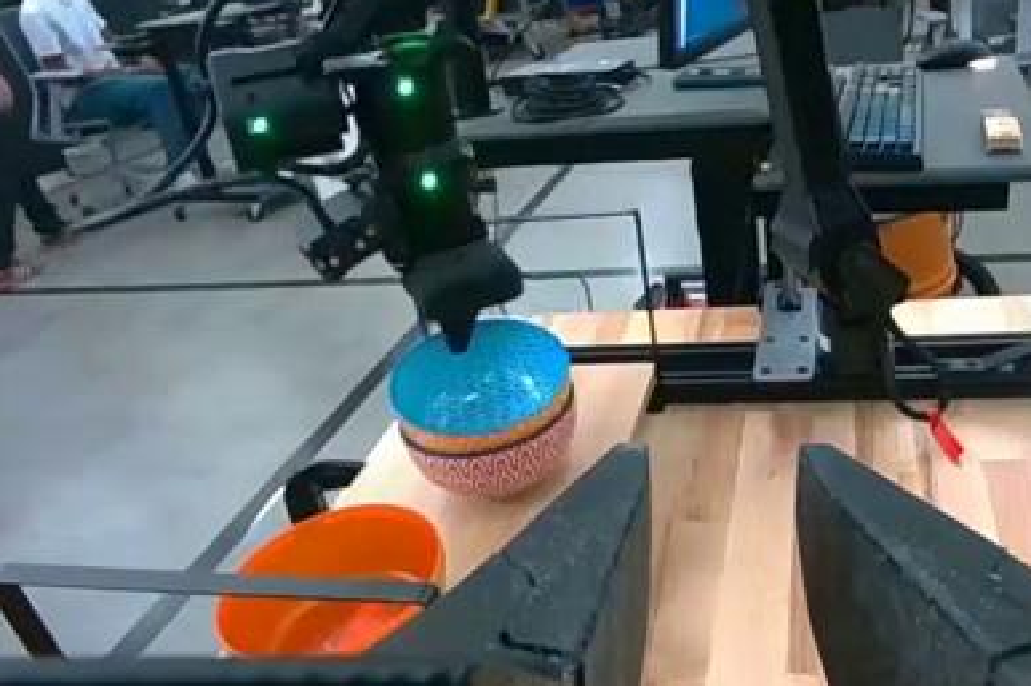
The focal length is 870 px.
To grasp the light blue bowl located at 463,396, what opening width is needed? 6.1 cm.
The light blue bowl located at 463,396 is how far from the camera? 55.1 cm.
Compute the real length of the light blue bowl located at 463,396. 11.7 cm.
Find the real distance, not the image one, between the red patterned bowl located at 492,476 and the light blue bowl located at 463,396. 5.6 cm.
